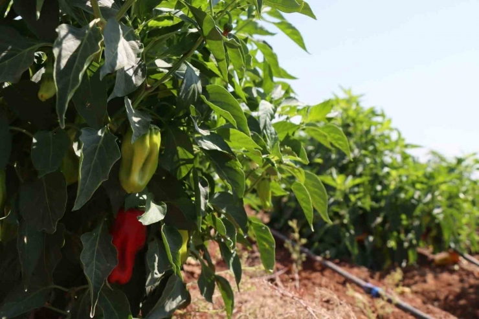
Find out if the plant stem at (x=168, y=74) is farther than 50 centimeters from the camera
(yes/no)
Yes

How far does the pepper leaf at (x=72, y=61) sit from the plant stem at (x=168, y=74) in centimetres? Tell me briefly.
Roughly 16.7 centimeters in a straight line.

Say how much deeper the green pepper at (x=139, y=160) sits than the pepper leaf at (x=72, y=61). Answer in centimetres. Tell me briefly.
Around 13.8 centimeters, I think.

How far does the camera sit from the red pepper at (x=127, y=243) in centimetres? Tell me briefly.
About 102.5 centimeters.

